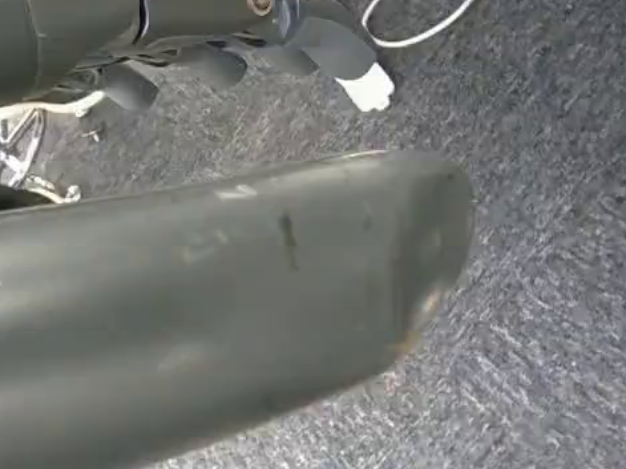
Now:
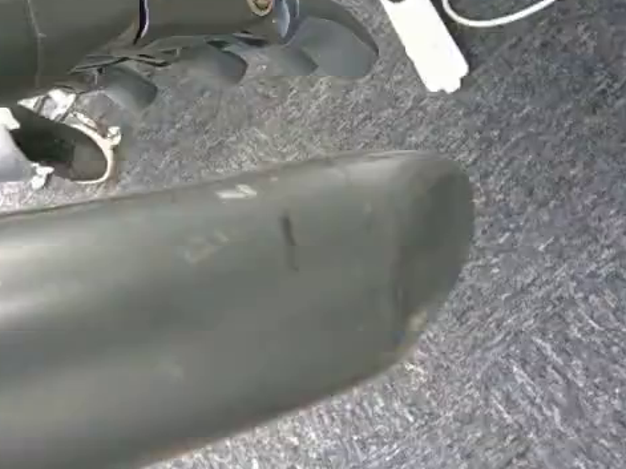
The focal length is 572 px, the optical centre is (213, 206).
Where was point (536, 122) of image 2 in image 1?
[462, 126]
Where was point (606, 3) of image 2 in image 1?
[505, 12]
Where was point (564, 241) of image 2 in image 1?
[504, 231]
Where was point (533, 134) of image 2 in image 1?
[461, 138]
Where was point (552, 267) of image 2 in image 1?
[497, 257]
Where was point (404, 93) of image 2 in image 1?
[340, 116]
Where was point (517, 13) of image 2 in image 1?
[431, 30]
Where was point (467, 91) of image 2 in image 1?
[396, 106]
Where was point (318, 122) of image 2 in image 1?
[265, 154]
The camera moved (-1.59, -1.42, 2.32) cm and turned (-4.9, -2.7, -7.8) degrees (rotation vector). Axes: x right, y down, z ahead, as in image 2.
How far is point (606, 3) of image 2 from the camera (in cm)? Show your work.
Same point in image 1: (505, 12)
Lens distortion: too large to triangulate
Depth: about 57.9 cm
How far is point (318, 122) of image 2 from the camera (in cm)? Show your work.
Same point in image 1: (265, 154)
Lens distortion: small
Corrected for the turn = (265, 154) rotated by (4.9, 2.7, 7.8) degrees = (303, 113)
Shift in x = 303 - 318 = -15 px
Pixels from centre = 303 - 213 = 90 px
Depth = (focal length * move right - pixels from centre * move ahead) / shift = (572 * (-1.59) - 90 * 2.32) / (-15) = (-909.48 - 208.8) / (-15) = -1118.28 / (-15) = 74.6 cm
